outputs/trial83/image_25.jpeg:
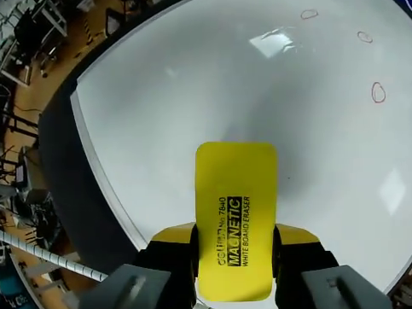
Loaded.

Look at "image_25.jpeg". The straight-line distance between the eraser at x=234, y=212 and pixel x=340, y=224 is one hundred forty-two millimetres.
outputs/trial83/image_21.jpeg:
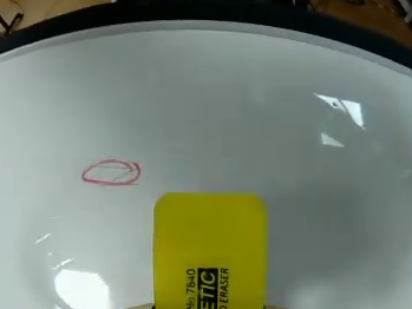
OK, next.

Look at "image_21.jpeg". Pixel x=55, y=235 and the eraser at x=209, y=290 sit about one hundred thirty-one millimetres from each other.
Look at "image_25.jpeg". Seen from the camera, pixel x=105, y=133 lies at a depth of two hundred two millimetres.
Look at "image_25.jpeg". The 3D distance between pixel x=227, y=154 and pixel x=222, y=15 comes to two hundred twenty-two millimetres.
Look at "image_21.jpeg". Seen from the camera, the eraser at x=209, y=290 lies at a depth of eighty-three millimetres.
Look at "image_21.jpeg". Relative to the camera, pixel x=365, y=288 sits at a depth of one hundred thirty-eight millimetres.
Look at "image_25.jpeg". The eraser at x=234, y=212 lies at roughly ninety-one millimetres from the camera.
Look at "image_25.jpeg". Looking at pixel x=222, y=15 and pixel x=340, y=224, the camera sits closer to pixel x=340, y=224.
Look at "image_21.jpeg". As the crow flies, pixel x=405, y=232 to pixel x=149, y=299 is two hundred ten millimetres.
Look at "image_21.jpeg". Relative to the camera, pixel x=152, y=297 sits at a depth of one hundred thirty-eight millimetres.
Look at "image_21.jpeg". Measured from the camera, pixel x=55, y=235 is one hundred fifty-one millimetres away.
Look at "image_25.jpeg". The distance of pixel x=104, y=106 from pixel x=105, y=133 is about thirty-nine millimetres.
